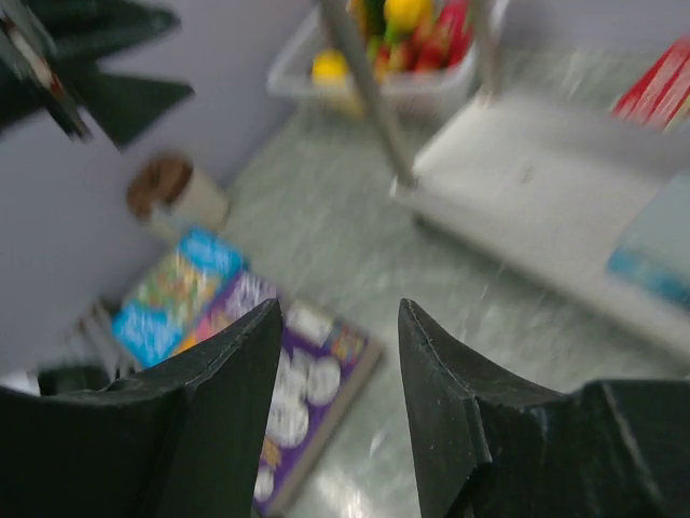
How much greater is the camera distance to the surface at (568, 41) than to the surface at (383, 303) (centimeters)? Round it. 12cm
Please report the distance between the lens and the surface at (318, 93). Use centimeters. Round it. 64cm
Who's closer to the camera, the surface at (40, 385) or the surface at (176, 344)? the surface at (40, 385)
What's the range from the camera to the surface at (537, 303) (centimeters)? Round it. 43cm
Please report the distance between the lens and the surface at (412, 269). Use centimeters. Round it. 51cm
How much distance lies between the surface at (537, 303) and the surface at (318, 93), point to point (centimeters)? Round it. 44cm
